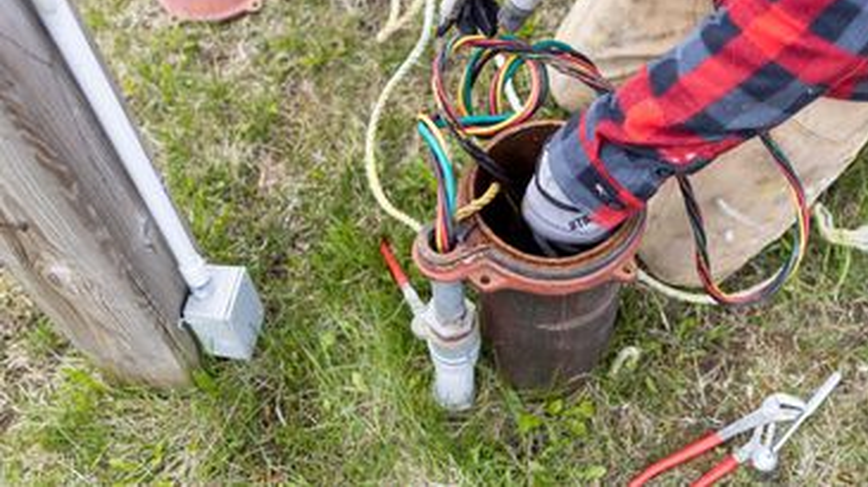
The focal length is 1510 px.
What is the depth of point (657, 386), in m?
1.83
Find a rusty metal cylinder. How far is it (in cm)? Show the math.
Location: (533, 283)
Opposite edges: (486, 148), (576, 383)
Size in the image = sqrt((576 - 486)^2 + (383 - 148)^2) = 252 px
Physical size: about 26.8 cm
Distance from the camera = focal length * physical size / size in the image = 1510 * 26.8 / 252 = 160.6 cm
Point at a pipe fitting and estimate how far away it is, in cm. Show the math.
Location: (450, 352)
Opposite edges: (445, 286), (460, 409)
Size in the image = sqrt((460 - 445)^2 + (409 - 286)^2) = 124 px
Physical size: about 13.6 cm
Distance from the camera = focal length * physical size / size in the image = 1510 * 13.6 / 124 = 165.6 cm
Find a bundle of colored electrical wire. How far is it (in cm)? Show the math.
Location: (524, 112)
Opposite edges: (434, 84), (800, 260)
Size in the image = sqrt((800 - 434)^2 + (260 - 84)^2) = 406 px
Physical size: about 42.2 cm
Distance from the camera = focal length * physical size / size in the image = 1510 * 42.2 / 406 = 157.0 cm
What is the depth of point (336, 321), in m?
1.81
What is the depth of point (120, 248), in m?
1.50
